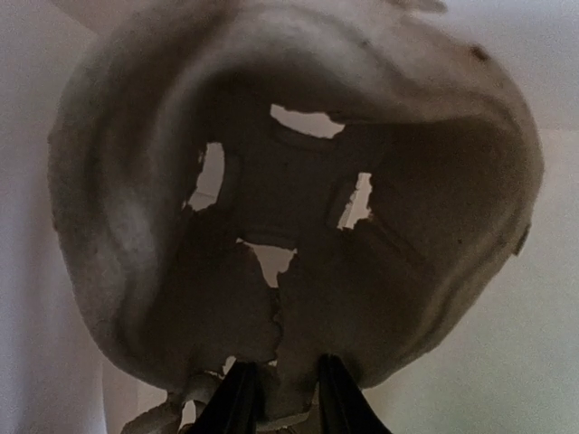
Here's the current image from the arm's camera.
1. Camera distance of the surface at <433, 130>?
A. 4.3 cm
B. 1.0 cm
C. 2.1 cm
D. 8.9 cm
D. 8.9 cm
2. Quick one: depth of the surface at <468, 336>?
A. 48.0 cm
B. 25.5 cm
B. 25.5 cm
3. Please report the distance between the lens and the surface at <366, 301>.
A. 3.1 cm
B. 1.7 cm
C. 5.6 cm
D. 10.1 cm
D. 10.1 cm
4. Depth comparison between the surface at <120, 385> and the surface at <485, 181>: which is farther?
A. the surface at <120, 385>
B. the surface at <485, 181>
A. the surface at <120, 385>
